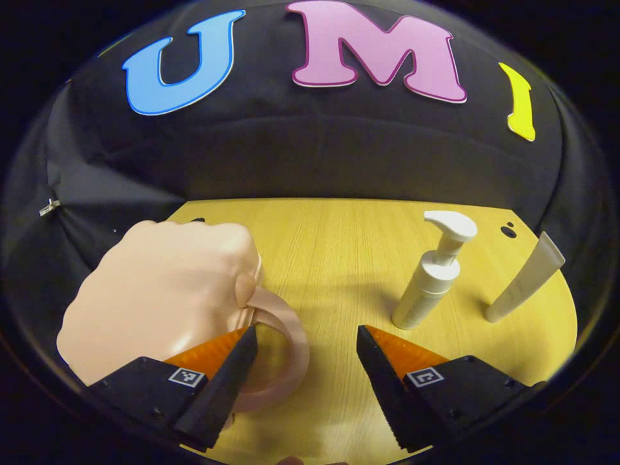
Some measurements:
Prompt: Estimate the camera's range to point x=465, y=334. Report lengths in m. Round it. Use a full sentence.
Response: The estimated depth of point x=465, y=334 from the camera is 0.19 meters.

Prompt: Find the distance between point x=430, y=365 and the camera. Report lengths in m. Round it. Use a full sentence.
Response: The estimated depth of point x=430, y=365 from the camera is 0.07 meters.

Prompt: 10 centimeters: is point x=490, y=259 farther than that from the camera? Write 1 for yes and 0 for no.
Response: 1

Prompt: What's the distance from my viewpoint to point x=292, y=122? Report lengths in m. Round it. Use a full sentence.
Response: The depth of point x=292, y=122 is 0.36 meters.

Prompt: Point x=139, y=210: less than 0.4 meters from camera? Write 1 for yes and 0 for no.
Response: 0

